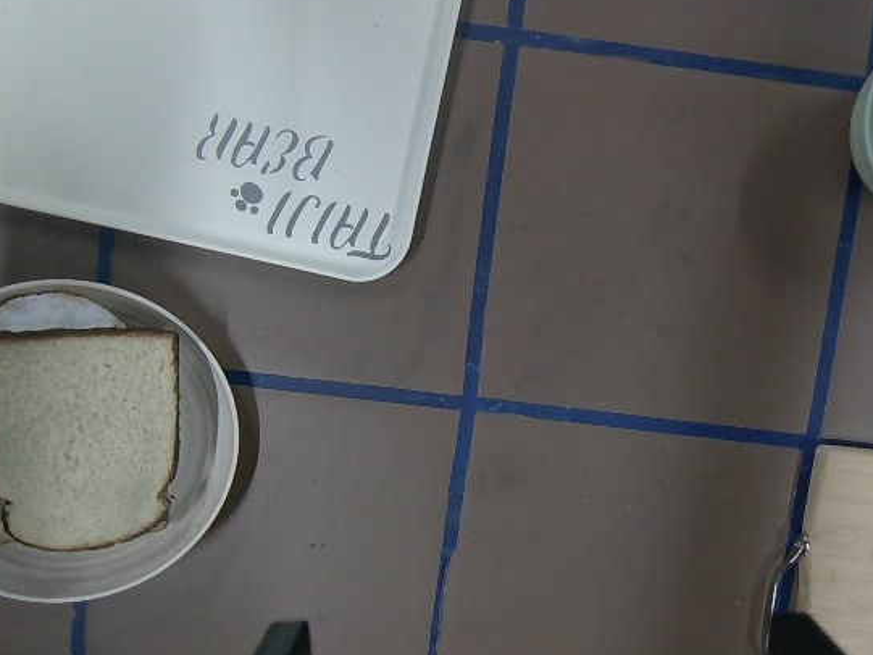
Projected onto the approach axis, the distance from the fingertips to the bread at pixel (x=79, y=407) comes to 31 cm.
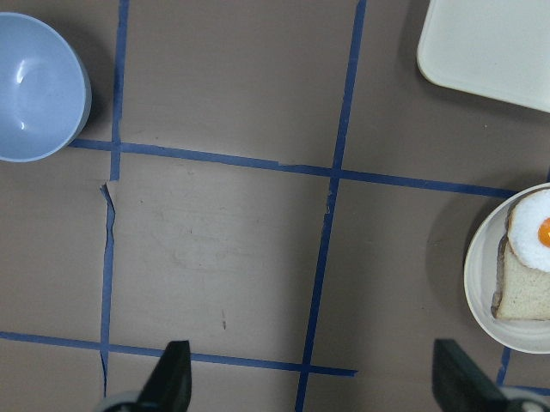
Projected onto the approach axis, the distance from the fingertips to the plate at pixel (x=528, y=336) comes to 29 cm.
